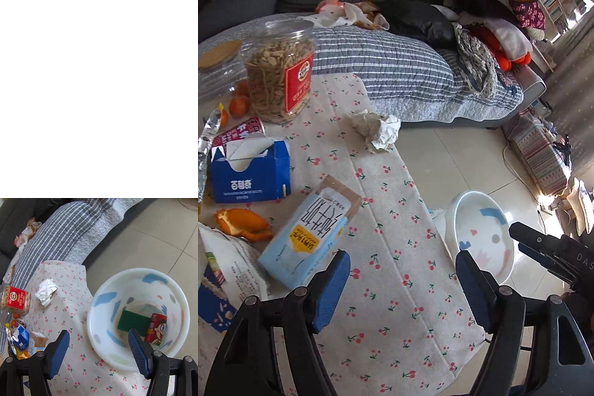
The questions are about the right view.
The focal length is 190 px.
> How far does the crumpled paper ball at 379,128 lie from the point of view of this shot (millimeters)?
248 mm
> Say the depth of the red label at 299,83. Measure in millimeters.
209 mm
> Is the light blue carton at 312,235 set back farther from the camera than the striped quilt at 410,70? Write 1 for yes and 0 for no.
0
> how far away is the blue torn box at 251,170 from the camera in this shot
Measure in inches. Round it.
6 in
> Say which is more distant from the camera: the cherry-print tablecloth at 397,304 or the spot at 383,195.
the spot at 383,195
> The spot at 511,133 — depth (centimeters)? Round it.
115 cm
